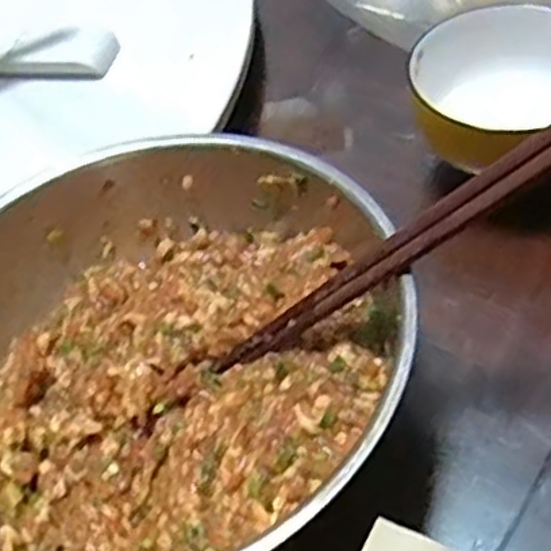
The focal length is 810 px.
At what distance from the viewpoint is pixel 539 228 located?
1.476ft

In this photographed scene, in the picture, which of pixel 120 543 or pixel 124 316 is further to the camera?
pixel 124 316

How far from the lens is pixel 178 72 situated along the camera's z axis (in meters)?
0.55

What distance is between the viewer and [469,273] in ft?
1.44

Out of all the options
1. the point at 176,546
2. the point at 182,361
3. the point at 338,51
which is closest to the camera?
the point at 176,546

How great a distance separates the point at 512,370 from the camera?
1.305 ft

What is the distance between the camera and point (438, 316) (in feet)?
1.39

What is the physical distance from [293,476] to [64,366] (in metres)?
0.14

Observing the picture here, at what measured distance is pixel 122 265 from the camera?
1.435ft

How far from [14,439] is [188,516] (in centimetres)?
9.1

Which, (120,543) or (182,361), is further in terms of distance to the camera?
(182,361)

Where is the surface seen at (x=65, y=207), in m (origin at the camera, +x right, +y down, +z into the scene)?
(-0.104, -0.035, 0.422)

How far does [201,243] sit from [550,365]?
19.2 centimetres

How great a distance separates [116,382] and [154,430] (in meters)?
0.03

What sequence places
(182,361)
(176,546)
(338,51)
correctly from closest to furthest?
(176,546) < (182,361) < (338,51)

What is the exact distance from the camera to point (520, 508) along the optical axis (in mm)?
356

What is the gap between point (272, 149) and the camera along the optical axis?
0.40 meters

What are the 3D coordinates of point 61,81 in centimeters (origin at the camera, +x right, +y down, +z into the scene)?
(-14.1, -13.0, 55.2)

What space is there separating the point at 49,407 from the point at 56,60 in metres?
0.26

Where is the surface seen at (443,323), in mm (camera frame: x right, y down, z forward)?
(88, 25, 420)

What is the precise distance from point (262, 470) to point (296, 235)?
0.13m

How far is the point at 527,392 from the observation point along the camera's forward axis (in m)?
0.39
